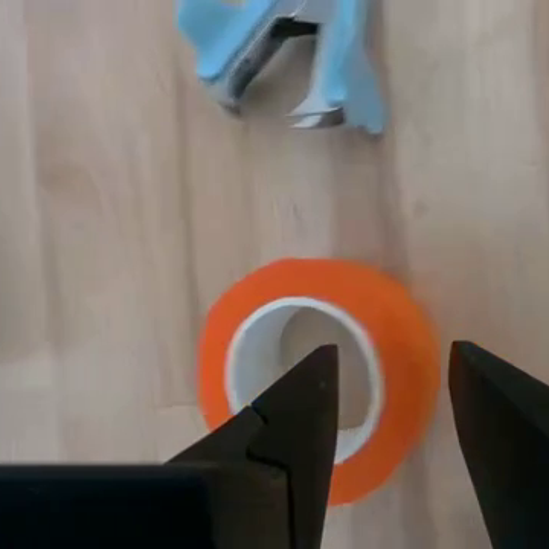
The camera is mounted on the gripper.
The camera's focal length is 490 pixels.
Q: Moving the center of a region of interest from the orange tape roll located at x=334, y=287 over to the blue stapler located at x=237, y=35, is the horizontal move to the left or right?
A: left
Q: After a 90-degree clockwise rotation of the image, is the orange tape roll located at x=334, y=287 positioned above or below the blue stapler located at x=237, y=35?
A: below
